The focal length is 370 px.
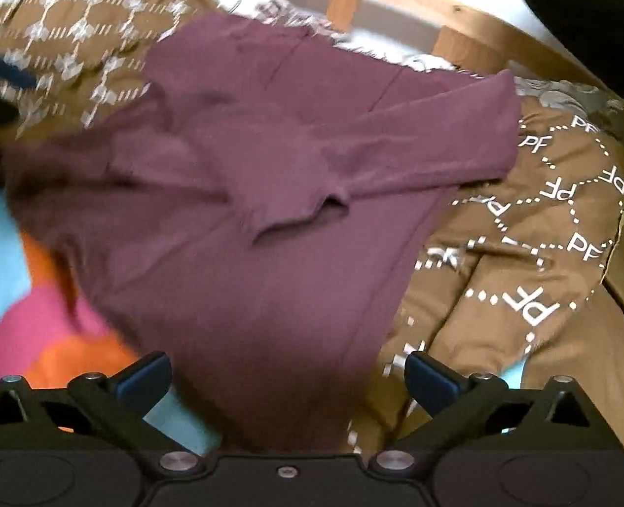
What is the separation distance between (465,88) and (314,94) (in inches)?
6.73

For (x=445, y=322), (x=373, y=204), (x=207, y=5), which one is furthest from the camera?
(x=207, y=5)

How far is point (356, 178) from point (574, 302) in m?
0.203

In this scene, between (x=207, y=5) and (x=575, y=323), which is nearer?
(x=575, y=323)

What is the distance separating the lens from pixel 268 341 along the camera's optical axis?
0.663ft

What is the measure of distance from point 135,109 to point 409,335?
0.330m

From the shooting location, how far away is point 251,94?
14.71 inches

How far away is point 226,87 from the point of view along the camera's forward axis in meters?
0.373

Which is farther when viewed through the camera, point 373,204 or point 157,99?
point 157,99

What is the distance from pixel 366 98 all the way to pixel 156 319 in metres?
0.314

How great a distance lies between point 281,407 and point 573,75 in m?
0.632

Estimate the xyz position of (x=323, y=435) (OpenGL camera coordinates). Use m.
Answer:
(0.006, -0.089, -0.164)

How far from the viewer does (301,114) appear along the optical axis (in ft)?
1.205

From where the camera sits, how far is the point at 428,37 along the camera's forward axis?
1.706 feet

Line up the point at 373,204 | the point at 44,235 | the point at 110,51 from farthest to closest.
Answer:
the point at 110,51, the point at 373,204, the point at 44,235

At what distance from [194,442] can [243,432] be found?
0.024m

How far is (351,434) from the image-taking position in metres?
0.167

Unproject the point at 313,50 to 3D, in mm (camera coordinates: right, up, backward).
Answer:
(6, 253, -411)

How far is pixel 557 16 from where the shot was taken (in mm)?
258

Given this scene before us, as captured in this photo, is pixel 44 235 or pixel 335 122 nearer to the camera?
pixel 44 235

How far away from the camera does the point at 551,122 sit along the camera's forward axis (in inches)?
12.37

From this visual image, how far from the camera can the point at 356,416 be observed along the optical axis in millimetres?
175

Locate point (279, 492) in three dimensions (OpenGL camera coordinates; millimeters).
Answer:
(-4, -36, -48)
